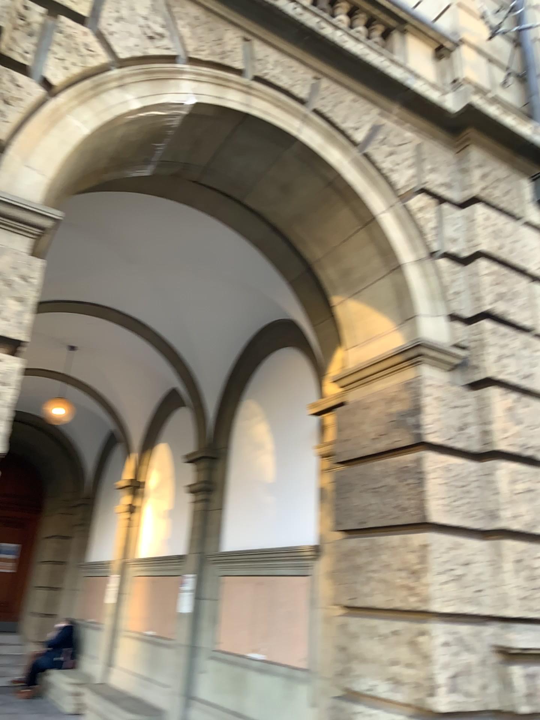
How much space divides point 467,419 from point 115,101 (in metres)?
3.04

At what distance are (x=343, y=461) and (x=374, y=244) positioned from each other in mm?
1678

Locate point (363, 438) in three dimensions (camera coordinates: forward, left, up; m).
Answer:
(4.43, -0.70, -0.64)

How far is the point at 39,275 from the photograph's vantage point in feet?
9.35

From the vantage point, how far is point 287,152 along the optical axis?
4348 mm

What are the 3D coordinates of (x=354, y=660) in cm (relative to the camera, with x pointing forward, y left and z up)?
(396, -57, -205)

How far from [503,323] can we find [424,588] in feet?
6.44

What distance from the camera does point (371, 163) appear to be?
175 inches

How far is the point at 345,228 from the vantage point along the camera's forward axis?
183 inches

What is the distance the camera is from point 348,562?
13.9ft

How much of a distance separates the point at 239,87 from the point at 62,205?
1460mm

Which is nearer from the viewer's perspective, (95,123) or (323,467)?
(95,123)

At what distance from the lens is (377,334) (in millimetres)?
4641

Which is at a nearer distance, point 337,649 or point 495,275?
point 337,649

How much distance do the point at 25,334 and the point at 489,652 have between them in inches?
124

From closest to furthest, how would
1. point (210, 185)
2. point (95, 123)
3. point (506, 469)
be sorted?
point (95, 123)
point (506, 469)
point (210, 185)

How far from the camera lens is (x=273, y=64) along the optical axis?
13.8 feet

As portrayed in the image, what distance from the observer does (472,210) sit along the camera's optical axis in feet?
15.2

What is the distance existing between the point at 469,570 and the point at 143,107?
135 inches

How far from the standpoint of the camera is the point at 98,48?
3.44 m

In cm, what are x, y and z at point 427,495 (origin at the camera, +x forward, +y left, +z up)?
(371, -99, -89)

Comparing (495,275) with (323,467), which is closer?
(495,275)

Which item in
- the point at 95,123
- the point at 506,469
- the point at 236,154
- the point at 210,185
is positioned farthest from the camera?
the point at 210,185
